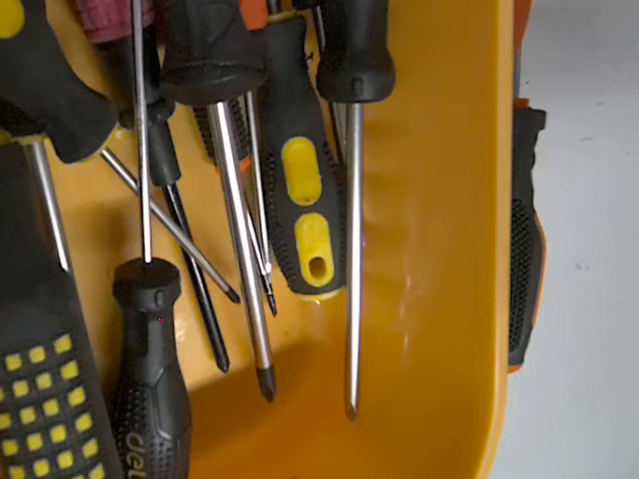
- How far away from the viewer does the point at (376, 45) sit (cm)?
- 17.2 cm.
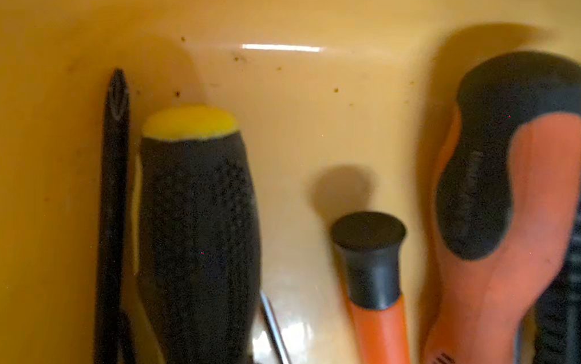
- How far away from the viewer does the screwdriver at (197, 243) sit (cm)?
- 6.3 cm.
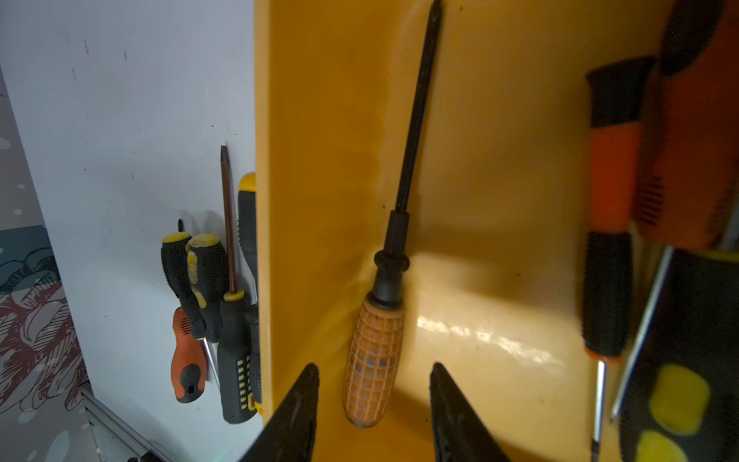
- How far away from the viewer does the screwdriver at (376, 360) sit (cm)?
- 11.9 cm.
